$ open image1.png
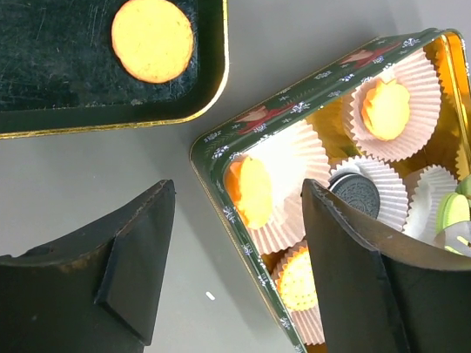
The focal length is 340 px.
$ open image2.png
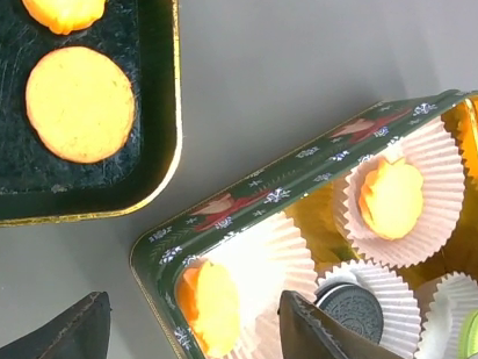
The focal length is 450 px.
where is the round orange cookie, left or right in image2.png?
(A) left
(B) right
(A) left
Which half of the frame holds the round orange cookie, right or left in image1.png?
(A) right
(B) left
(B) left
